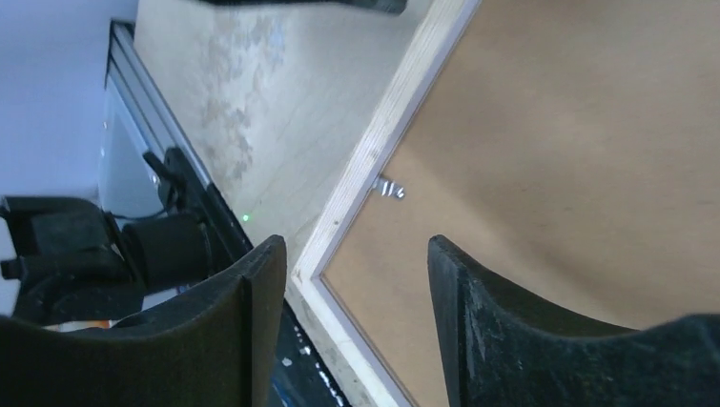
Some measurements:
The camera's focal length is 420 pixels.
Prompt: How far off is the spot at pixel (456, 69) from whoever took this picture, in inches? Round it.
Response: 7 in, roughly.

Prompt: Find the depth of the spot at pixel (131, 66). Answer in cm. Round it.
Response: 46 cm.

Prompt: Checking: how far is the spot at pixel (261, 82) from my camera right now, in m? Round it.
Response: Estimated at 0.29 m.

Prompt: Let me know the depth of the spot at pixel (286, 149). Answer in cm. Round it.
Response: Its depth is about 28 cm.

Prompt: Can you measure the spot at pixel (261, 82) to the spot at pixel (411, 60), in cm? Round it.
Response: Best guess: 15 cm.

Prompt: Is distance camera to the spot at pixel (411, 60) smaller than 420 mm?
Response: Yep.

